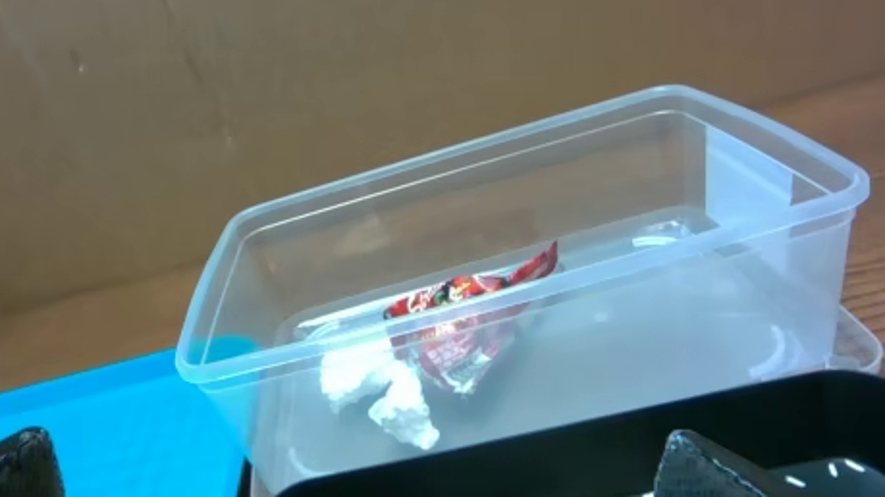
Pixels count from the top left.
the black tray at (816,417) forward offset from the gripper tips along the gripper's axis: 13.3 cm
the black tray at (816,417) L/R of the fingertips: right
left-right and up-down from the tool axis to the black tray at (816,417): 19.1 cm right, 10.5 cm down
